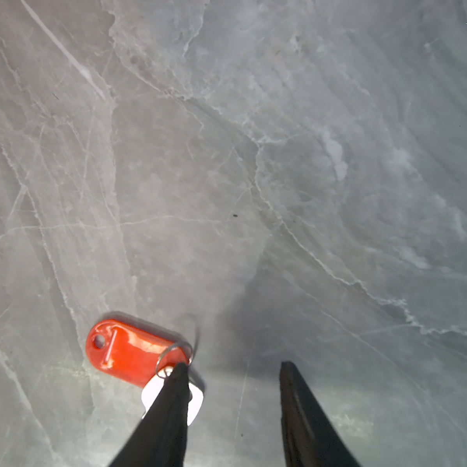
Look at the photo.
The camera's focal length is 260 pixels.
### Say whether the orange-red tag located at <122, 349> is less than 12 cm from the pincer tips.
yes

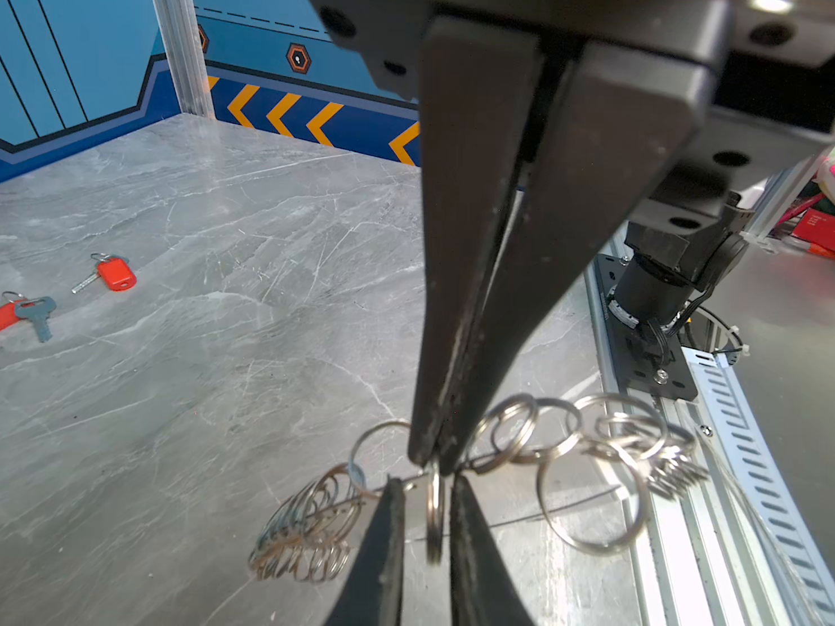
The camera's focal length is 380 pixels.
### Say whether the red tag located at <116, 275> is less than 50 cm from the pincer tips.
yes

